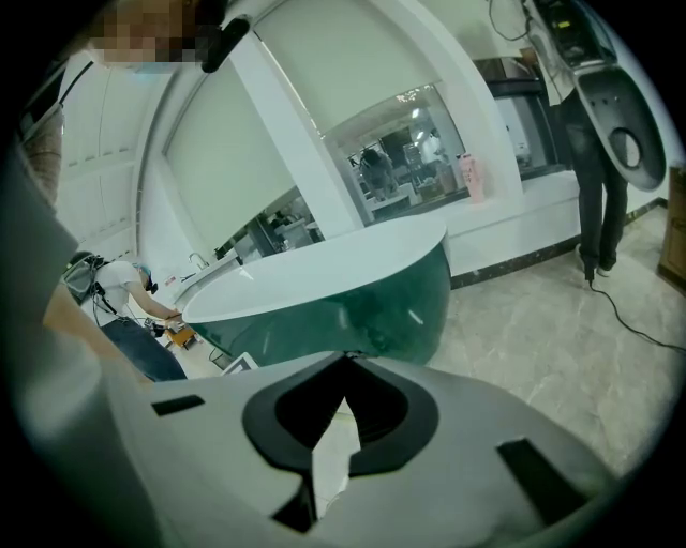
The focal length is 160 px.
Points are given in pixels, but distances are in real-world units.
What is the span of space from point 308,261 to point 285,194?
520mm

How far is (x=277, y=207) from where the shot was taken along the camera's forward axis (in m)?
1.332

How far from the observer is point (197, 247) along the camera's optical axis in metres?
1.480

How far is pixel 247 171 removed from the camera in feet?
3.255

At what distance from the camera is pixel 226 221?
1279 mm

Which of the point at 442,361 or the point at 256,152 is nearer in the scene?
the point at 442,361

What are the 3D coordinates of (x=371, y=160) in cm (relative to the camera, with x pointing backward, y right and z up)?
(-96.4, 18.5, 76.4)

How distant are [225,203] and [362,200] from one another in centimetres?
118.9

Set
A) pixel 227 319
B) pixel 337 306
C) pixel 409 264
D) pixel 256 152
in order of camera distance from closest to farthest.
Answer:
pixel 409 264
pixel 337 306
pixel 227 319
pixel 256 152

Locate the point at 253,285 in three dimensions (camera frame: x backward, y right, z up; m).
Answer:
(-1.016, -0.614, -0.087)

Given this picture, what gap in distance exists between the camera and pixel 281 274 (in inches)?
40.29

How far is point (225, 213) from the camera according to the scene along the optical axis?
1240 mm

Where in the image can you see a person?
(118,304)

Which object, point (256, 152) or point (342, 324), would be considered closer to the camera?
point (342, 324)

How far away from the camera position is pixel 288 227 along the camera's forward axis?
4.735 ft

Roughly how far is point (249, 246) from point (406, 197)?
1.572 m

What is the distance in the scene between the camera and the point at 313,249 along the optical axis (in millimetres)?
953

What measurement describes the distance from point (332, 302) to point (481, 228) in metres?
0.825
